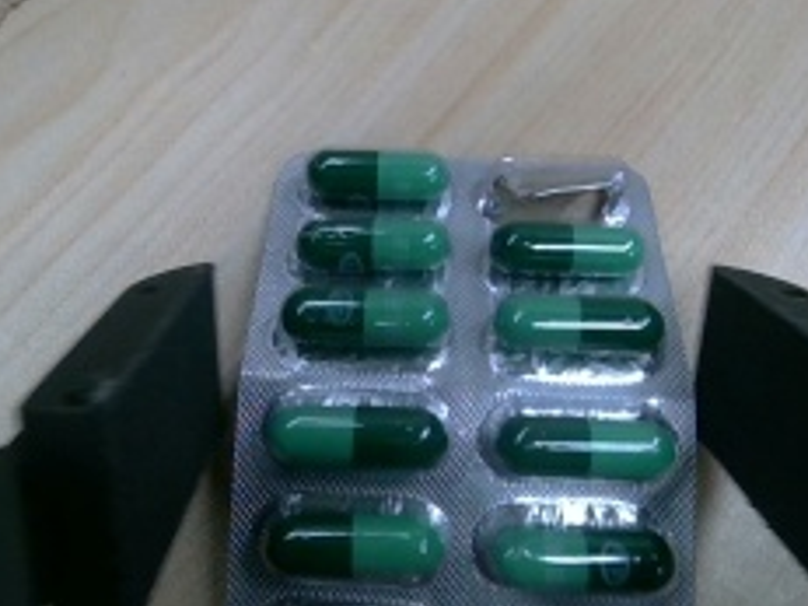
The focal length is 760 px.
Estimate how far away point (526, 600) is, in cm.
8.0
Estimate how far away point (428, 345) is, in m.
0.098
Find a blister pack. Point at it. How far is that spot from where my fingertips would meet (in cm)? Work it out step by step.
Where the fingertips would meet: pixel (456, 313), depth ≈ 11.4 cm
Blister pack: pixel (456, 422), depth ≈ 9.6 cm
Forward = object depth - fingertip depth = 9.6 - 11.4 = -1.8 cm
Right of the fingertips ≈ -0.1 cm
Down from the fingertips ≈ 1.3 cm
Total distance = √(forward² + right² + down²) = √((-1.8)² + (-0.1)² + 1.3²) = 2.2 cm
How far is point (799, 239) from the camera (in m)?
0.118
